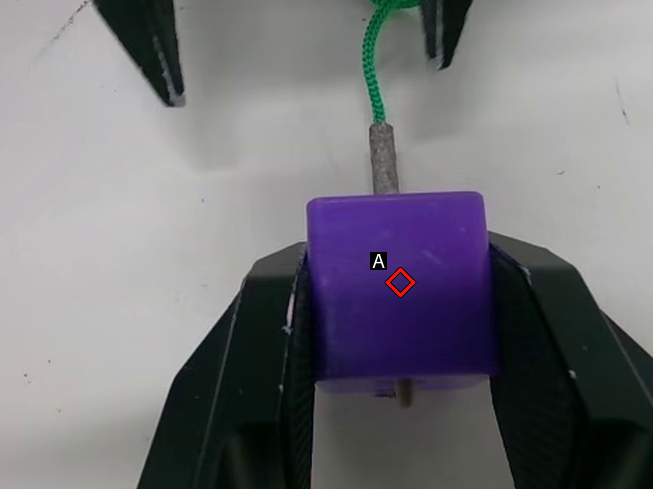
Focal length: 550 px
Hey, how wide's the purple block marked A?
2.6 cm
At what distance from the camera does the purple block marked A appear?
I'd say 8.1 cm.
